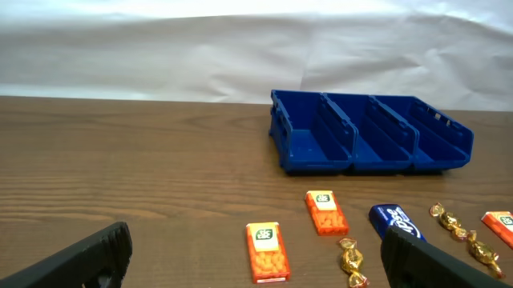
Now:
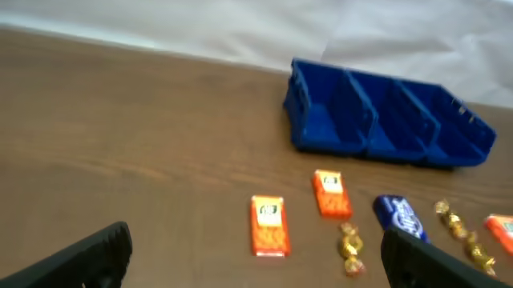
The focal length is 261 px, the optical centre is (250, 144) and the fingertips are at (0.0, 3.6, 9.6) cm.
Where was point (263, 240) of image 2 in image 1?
[262, 266]
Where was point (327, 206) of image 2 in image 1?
[323, 224]
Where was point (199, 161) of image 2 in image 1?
[192, 197]
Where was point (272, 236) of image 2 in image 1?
[271, 261]
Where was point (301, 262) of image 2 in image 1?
[304, 283]
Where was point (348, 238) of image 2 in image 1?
[348, 253]
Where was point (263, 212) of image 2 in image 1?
[259, 237]
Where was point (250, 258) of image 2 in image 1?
[251, 285]
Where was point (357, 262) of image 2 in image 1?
[360, 276]
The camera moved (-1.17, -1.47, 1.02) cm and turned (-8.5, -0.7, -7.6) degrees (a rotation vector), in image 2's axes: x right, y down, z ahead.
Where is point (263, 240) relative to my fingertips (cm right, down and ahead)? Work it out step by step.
In image 1: (262, 266)
Lens distortion: small
With the camera's turn undone = (262, 266) rotated by (8.5, 0.7, 7.6) degrees = (252, 222)
Shift in y = 222 - 240 = -18 px
Pixels from centre = 222 - 144 = 78 px
Depth = (focal length · move down - pixels from centre · move ahead) / shift = (261 · (-1.47) - 78 · 1.02) / (-18) = (-383.67 - 79.56) / (-18) = -463.23 / (-18) = 25.7 cm
Right of the camera = (x - centre x) · depth / focal length = (263 - 250) · 25.7 / 261 = 1.3 cm
Down from the camera = (y - centre y) · depth / focal length = (240 - 144) · 25.7 / 261 = 9.5 cm
From the fingertips = (right, down, depth) - fingertips = (1.3, 9.5, 25.7) - (0.0, 3.6, 9.6) = (1.3, 5.9, 16.1) cm
Would closing now pinch that exact spot? no
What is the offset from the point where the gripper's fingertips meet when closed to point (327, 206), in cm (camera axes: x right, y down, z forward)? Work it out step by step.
In image 1: (323, 224)
Lens distortion: small
With the camera's turn undone = (323, 224) rotated by (8.5, 0.7, 7.6) degrees = (315, 192)
Shift in y = 192 - 206 = -14 px
Pixels from centre = 192 - 144 = 48 px
Depth = (focal length · move down - pixels from centre · move ahead) / shift = (261 · (-1.47) - 48 · 1.02) / (-14) = (-383.67 - 48.96) / (-14) = -432.63 / (-14) = 30.9 cm
Right of the camera = (x - centre x) · depth / focal length = (327 - 250) · 30.9 / 261 = 9.1 cm
Down from the camera = (y - centre y) · depth / focal length = (206 - 144) · 30.9 / 261 = 7.3 cm
From the fingertips = (right, down, depth) - fingertips = (9.1, 7.3, 30.9) - (0.0, 3.6, 9.6) = (9.1, 3.7, 21.3) cm
Would closing now pinch that exact spot? no
